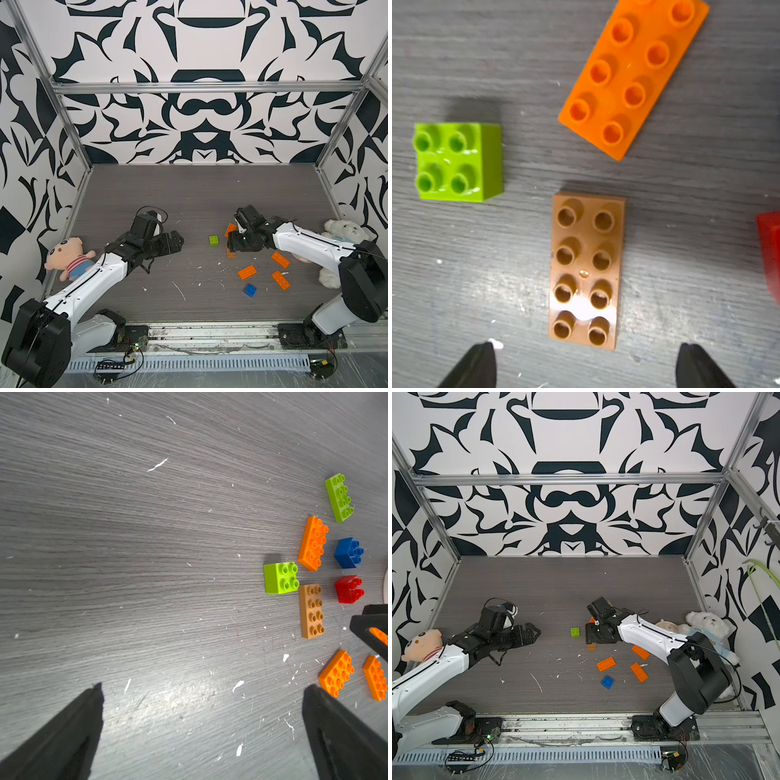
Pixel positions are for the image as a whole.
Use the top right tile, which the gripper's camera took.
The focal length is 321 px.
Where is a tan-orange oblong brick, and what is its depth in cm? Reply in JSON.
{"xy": [584, 269], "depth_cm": 13.8}
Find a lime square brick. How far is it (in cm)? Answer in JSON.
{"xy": [458, 161], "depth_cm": 13.8}
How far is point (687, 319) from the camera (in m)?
0.141
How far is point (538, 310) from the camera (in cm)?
15.8
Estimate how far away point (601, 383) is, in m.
0.155
